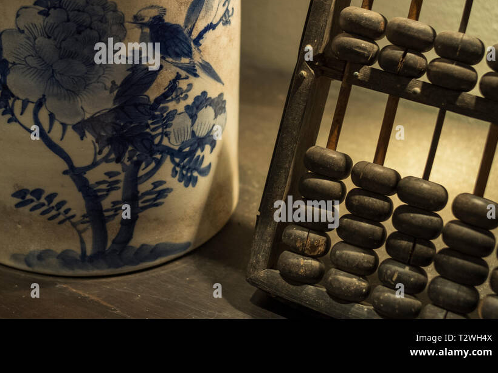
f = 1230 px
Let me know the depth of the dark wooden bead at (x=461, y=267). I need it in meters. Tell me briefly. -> From the lens, the dark wooden bead at (x=461, y=267) is about 0.461 meters away.
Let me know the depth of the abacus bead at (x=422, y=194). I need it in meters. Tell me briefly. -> From the lens, the abacus bead at (x=422, y=194) is about 0.467 meters away.
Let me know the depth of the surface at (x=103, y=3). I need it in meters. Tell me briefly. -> From the lens, the surface at (x=103, y=3) is about 0.479 meters away.
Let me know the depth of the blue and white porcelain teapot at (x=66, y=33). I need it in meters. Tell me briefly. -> From the lens, the blue and white porcelain teapot at (x=66, y=33) is about 0.481 meters away.
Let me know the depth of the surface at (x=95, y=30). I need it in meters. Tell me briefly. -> From the lens, the surface at (x=95, y=30) is about 0.482 meters away.
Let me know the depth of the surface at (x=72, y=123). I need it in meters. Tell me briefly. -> From the lens, the surface at (x=72, y=123) is about 0.496 meters away.
